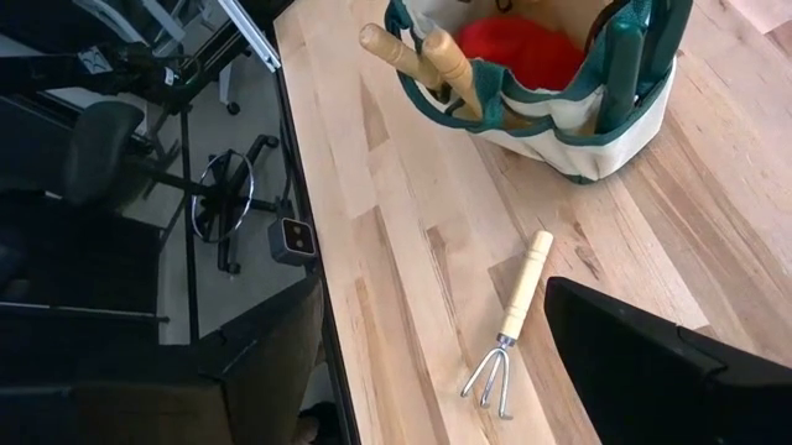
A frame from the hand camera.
How far and in which direction is the red glove from the gripper's fingertips? Give it as x, y, z in centimetres using camera axes x right, y up, z backward.
(7.4, 16.7, -21.6)

What is the 3D position of the wooden handle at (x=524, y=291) relative to the camera, given as x, y, z in centimetres with axes x right, y up, z backward?
(9.8, -5.5, -32.7)

